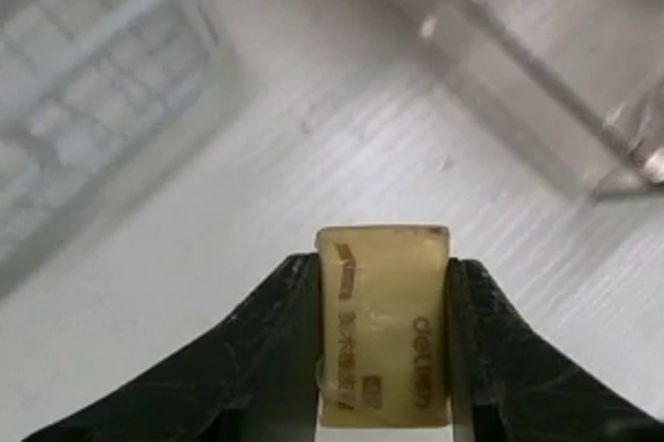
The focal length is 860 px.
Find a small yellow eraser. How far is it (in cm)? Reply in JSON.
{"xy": [381, 273], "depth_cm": 13.6}
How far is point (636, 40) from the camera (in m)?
0.234
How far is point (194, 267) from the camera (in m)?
0.226
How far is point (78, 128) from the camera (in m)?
0.227
